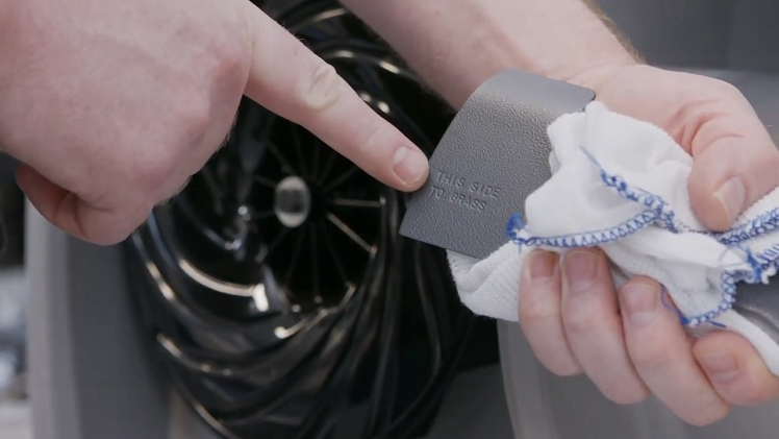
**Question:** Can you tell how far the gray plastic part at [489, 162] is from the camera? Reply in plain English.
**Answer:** 47.4 cm or so.

